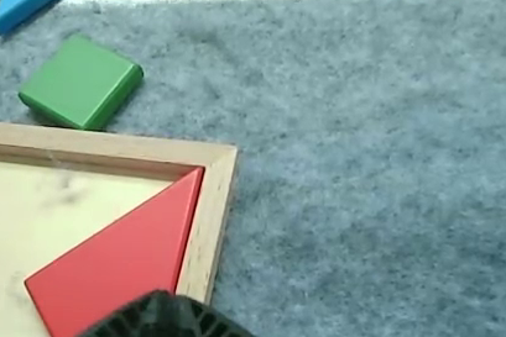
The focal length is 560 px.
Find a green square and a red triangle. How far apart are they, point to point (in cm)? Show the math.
Green square: pixel (81, 87), depth ≈ 21.0 cm
Red triangle: pixel (130, 259), depth ≈ 17.3 cm
Offset in the image plane ≈ 6.6 cm
Depth offset = 21.0 − 17.3 = 3.7 cm
Straight-line distance = √(offset in the image plane² + depth offset²) = √(6.6² + 3.7²) = 7.6 cm
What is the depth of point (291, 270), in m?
0.173
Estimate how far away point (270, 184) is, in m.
0.187
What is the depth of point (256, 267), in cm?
17.5
